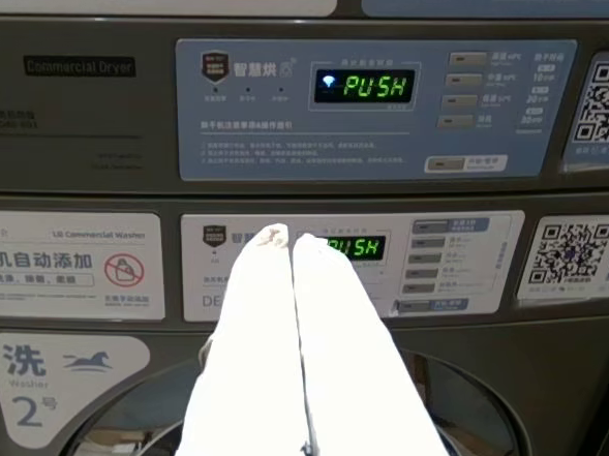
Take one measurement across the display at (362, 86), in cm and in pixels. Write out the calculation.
Actual size ≈ 6.9 cm
Edge pixels: (314, 86), (413, 86)
Size in the image = 413 - 314 = 99 px
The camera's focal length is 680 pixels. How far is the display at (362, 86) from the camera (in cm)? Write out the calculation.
Depth = focal length · actual size / size in the image = 680 · 6.9 / 99 = 47.4 cm
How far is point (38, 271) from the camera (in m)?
0.558
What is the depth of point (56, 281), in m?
0.565
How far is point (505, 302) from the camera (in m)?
0.600
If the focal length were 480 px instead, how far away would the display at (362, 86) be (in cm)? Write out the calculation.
Depth = focal length · actual size / size in the image = 480 · 6.9 / 99 = 33.5 cm
